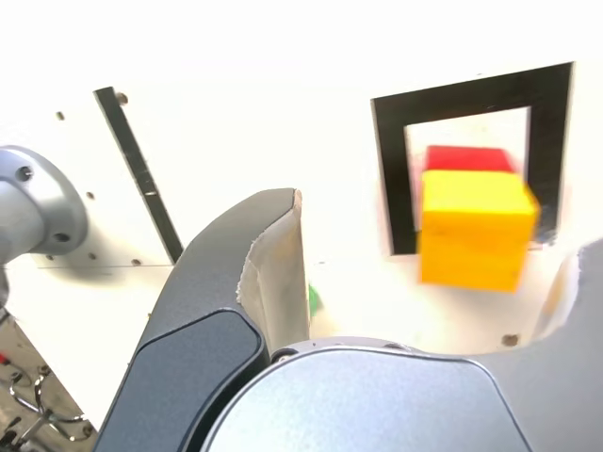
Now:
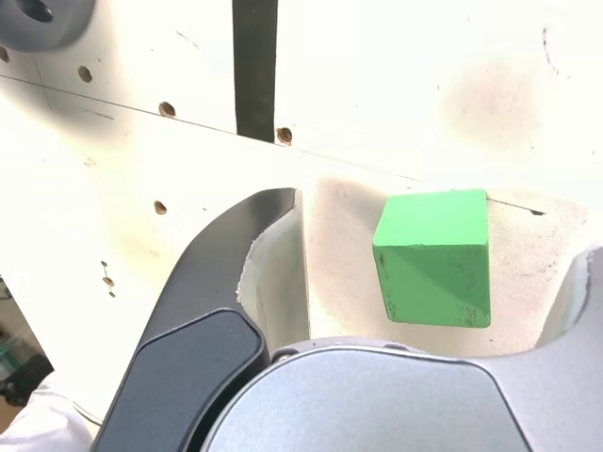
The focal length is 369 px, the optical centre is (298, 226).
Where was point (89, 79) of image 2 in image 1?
[94, 258]
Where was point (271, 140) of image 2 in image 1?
hidden
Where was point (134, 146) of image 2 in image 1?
[127, 285]
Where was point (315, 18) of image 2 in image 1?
[182, 205]
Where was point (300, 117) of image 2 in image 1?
hidden
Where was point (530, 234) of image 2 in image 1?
[328, 272]
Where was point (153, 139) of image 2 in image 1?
[135, 279]
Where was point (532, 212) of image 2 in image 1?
[321, 261]
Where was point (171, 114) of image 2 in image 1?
[139, 264]
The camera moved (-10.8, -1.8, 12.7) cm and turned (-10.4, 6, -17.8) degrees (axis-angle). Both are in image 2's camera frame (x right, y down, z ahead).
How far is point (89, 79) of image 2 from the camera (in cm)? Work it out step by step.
In image 1: (94, 258)
Lens distortion: small
Without the rotation = (94, 258) rotated by (10.4, -6, 17.8) degrees = (47, 116)
Disparity in x = 47 - 89 = -42 px
Pixels from centre = 47 - 298 = -251 px
Depth = (focal length * move right - pixels from centre * move ahead) / disparity = (369 * (-10.8) - (-251) * 12.7) / (-42) = (-3985.2 - (-3187.7)) / (-42) = -797.5 / (-42) = 19.0 cm
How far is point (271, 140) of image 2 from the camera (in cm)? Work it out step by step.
In image 1: hidden, so can't triangulate
Depth by eye ≈ 17.4 cm
